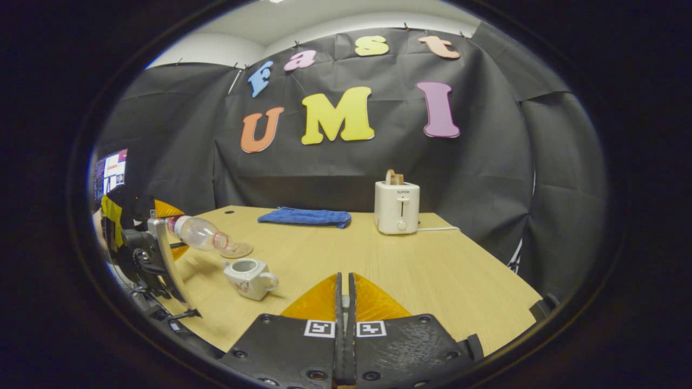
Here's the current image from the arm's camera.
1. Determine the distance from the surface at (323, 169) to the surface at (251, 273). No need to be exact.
63cm
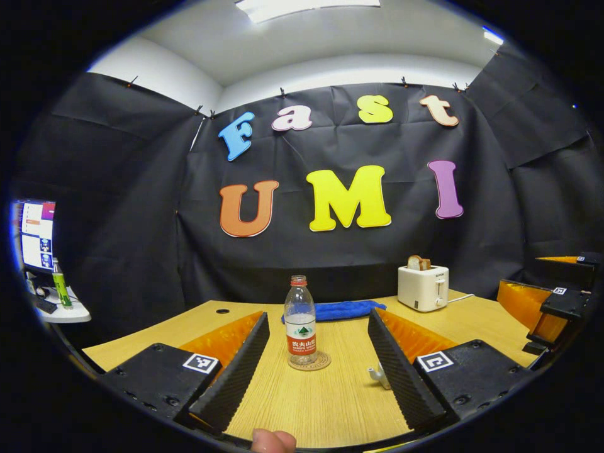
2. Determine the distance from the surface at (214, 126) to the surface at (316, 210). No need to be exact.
95cm
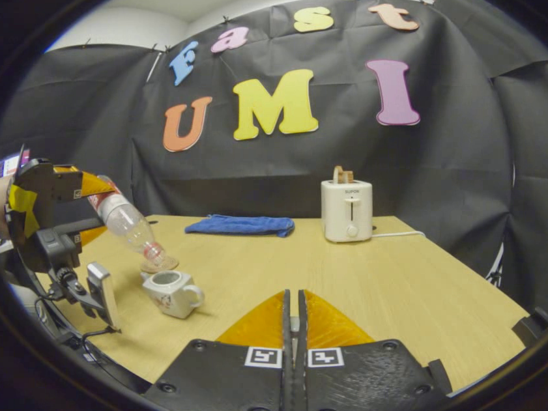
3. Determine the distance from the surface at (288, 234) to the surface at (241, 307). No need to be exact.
37cm
